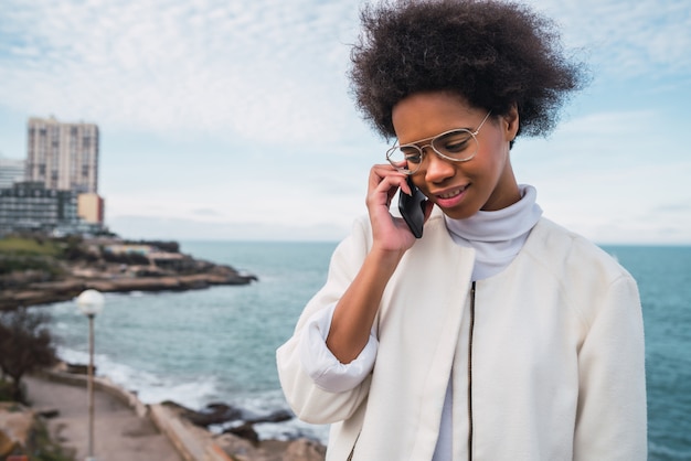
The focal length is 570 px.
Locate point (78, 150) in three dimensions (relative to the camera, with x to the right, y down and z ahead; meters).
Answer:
(-36.11, -10.84, 77.50)

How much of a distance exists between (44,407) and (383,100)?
50.0ft

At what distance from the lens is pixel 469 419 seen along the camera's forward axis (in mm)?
1075

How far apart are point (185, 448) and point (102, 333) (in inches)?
1043

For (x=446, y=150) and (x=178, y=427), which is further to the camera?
(x=178, y=427)

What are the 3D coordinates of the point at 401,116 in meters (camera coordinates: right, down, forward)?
(0.11, -0.22, 1.11)

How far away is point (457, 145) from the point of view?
3.47 feet

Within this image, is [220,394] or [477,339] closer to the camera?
[477,339]

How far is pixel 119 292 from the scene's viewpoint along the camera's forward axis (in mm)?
47531

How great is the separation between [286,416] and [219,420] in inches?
77.5

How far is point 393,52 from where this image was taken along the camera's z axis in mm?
1097

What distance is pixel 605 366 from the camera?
1034 millimetres

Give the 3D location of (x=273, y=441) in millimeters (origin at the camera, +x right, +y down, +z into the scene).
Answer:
(-1766, 5163, 13977)

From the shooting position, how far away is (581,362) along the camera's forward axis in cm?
107

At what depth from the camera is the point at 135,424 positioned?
39.3 ft

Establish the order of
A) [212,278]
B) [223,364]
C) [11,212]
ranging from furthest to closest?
[11,212] > [212,278] > [223,364]

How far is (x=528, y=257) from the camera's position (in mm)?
1143

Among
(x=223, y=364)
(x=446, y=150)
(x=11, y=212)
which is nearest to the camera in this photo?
(x=446, y=150)

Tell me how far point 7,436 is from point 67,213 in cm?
7083

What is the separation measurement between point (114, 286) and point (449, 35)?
50712 millimetres

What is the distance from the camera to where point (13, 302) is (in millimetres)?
34562

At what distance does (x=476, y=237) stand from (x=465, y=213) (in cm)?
9

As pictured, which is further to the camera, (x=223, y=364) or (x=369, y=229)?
(x=223, y=364)
